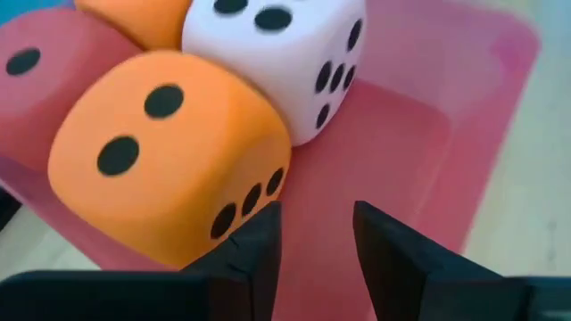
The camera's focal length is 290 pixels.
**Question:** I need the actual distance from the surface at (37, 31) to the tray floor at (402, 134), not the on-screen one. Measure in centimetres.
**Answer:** Estimated: 21.8 centimetres.

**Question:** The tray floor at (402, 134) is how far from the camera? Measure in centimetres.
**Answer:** Its depth is about 19.3 centimetres.

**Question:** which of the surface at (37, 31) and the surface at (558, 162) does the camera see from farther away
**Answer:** That would be the surface at (558, 162).

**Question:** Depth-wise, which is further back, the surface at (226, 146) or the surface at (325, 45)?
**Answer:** The surface at (325, 45) is farther.

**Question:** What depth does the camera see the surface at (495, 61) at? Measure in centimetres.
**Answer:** 21.1 centimetres or so.

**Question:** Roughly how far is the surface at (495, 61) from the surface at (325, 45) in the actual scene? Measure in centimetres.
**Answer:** roughly 15.7 centimetres

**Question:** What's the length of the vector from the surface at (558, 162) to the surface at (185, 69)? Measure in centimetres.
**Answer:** Roughly 21.7 centimetres in a straight line.

